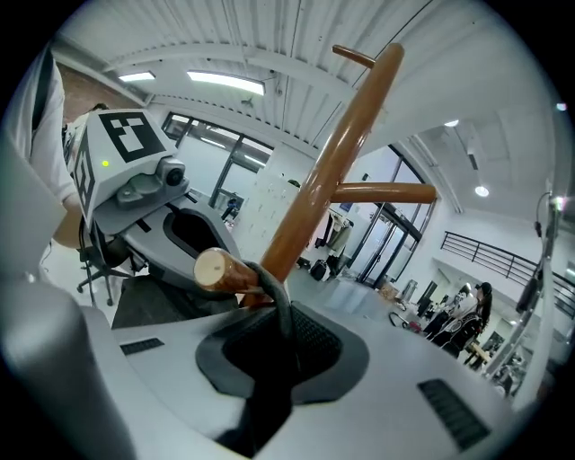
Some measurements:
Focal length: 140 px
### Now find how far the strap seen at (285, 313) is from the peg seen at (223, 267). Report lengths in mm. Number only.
60

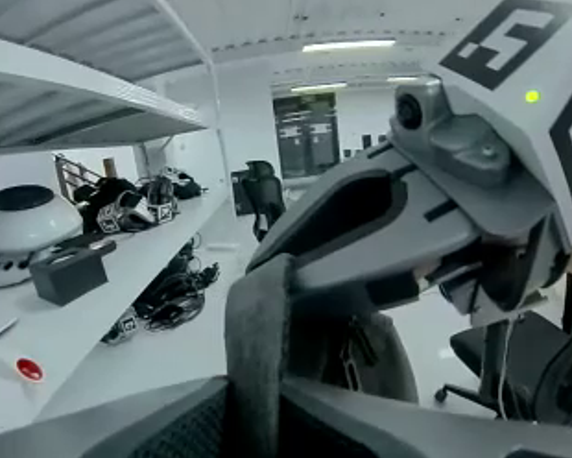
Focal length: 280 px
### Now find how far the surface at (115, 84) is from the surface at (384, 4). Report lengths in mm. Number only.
3924

